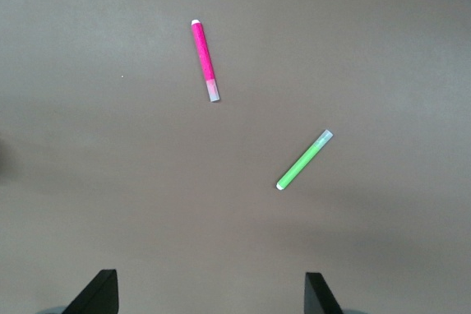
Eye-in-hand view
If the slim green pen seen at (304, 159) and the slim pink pen seen at (204, 59) traded places, would the slim green pen seen at (304, 159) then be on the right or left of the slim pink pen seen at (204, 59) in the photo?
[A] left
[B] right
A
With respect to the slim green pen seen at (304, 159), does a leftward slide of the gripper in the camera image move it away from it or toward it?
[A] away from it
[B] toward it
A
If y grows downward from the top of the photo, does the slim green pen seen at (304, 159) have a smaller y than the slim pink pen seen at (204, 59)?
[A] yes
[B] no
B
